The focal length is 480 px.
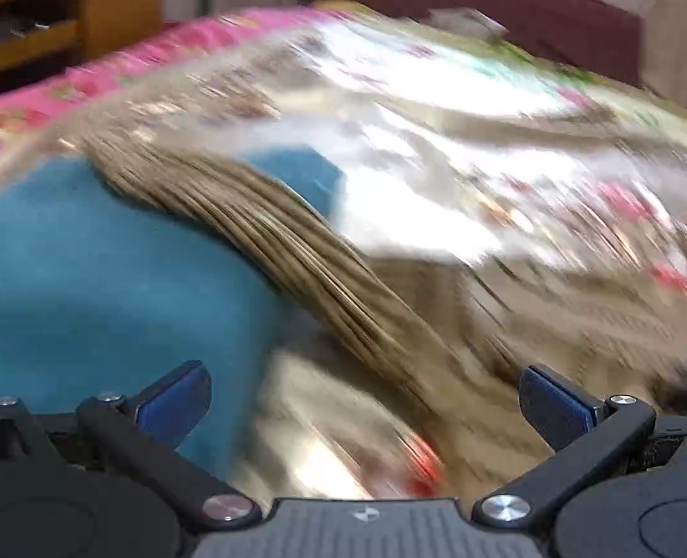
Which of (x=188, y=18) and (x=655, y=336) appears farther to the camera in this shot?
(x=188, y=18)

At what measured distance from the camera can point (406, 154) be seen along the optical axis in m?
0.47

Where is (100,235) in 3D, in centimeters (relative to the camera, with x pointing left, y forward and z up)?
(12.9, 22.8, 2.1)

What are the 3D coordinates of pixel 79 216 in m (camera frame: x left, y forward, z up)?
(0.152, 0.243, 0.034)

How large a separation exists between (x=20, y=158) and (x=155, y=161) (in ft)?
0.86

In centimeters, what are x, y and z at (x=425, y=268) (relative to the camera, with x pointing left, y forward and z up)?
(-4.9, 28.1, 0.6)

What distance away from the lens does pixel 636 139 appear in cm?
70.8

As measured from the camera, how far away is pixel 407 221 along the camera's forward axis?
37.9 centimetres

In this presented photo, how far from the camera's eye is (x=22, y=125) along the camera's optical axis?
0.47 metres

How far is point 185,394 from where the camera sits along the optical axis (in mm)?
118

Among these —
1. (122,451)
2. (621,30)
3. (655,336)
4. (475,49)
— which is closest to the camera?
(122,451)

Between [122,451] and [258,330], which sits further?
[258,330]

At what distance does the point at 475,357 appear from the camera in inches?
10.29

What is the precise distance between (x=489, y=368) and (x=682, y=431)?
0.605 feet

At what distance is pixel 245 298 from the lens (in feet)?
0.74

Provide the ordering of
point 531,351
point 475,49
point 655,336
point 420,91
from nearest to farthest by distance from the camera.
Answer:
point 531,351 < point 655,336 < point 420,91 < point 475,49

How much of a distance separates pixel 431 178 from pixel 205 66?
448 millimetres

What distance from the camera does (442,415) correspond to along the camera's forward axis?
0.755 feet

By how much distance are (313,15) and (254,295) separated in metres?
1.07

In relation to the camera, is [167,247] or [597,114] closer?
[167,247]

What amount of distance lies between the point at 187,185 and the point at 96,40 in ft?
3.84

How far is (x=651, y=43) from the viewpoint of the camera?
1537mm

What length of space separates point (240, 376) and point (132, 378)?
49 millimetres
